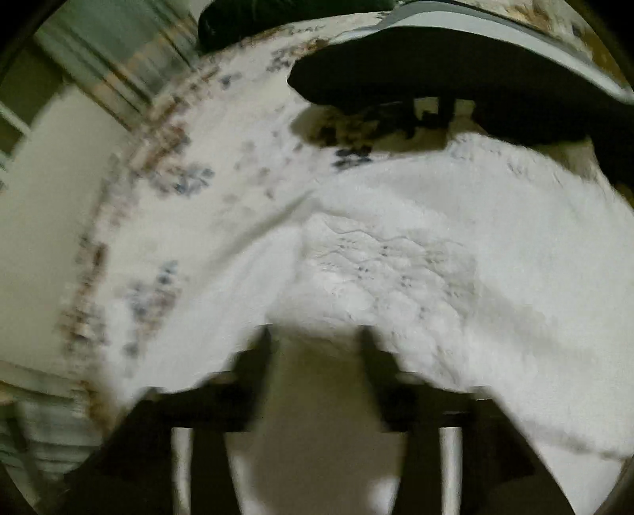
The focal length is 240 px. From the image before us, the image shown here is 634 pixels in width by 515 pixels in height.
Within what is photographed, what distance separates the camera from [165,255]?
27.4 cm

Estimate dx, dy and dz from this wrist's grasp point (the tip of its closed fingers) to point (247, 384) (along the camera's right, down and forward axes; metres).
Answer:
(-0.025, 0.003, -0.052)

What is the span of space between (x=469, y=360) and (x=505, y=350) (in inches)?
1.15

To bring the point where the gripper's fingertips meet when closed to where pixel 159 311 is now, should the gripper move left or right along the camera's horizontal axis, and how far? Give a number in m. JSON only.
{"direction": "left", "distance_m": 0.183}

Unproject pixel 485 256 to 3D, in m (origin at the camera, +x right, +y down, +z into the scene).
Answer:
(0.124, -0.010, 0.149)

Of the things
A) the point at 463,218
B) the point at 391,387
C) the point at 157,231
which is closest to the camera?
the point at 391,387

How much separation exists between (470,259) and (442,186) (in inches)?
2.60

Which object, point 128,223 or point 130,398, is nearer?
point 130,398

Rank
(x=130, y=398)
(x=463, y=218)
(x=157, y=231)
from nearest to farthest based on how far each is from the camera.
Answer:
(x=463, y=218)
(x=130, y=398)
(x=157, y=231)

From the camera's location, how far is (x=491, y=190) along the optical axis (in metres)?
0.158

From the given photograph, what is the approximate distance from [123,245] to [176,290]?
207 millimetres

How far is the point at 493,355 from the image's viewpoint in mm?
127

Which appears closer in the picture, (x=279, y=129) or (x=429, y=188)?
(x=429, y=188)

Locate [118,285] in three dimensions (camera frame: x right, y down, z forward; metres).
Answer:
(-0.314, 0.025, 0.302)

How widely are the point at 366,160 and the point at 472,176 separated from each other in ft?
0.328

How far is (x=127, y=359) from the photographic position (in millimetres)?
245

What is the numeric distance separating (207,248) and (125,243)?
231mm

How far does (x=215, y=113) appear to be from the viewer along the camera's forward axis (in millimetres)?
368

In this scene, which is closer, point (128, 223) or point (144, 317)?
point (144, 317)

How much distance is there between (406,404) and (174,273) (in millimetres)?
272

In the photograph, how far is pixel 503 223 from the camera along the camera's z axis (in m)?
0.149

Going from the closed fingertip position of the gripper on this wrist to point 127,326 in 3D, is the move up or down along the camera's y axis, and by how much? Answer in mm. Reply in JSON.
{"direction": "down", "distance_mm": 42}

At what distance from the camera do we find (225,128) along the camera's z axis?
0.329m

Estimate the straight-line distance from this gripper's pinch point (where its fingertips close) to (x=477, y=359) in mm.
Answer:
109

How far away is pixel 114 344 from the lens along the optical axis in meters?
0.267

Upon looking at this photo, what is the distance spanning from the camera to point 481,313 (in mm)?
140

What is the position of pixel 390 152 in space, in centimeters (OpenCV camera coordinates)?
(7.1, -11.1, 20.6)
